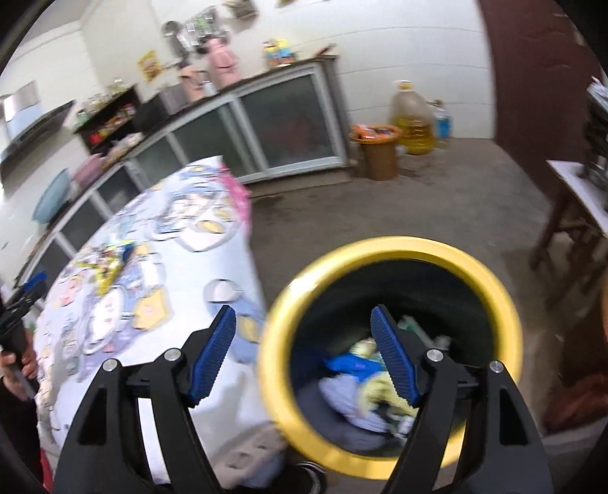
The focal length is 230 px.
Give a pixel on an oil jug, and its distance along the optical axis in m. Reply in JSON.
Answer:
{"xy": [412, 118], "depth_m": 1.208}

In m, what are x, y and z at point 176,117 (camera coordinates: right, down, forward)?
(-0.812, -0.824, 1.154)

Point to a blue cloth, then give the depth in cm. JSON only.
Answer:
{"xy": [350, 363], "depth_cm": 32.5}

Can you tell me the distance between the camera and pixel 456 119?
126.4 centimetres

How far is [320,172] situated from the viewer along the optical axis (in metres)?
1.32

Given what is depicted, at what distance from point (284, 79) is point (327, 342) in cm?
115.1

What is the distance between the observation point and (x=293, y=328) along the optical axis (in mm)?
255

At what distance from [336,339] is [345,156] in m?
1.09

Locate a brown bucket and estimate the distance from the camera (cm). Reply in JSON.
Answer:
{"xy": [378, 152], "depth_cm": 112.3}

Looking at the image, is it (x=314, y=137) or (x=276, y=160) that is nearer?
(x=314, y=137)

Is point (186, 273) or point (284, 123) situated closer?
point (186, 273)

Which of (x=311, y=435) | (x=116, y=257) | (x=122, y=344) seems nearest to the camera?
(x=311, y=435)

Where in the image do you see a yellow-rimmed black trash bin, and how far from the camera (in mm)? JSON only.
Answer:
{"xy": [391, 247], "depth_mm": 278}

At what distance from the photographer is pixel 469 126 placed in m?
1.26

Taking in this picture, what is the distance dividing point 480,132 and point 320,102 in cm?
132.6

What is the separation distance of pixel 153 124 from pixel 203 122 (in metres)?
0.71

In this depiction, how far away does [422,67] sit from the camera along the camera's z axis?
3.540ft

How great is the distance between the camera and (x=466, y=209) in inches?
35.34

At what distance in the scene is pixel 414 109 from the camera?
1166 millimetres

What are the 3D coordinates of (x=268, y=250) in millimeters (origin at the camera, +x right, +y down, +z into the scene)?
(-171, 20, 1110)

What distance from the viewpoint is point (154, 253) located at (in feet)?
1.16

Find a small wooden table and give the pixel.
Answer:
(578, 213)
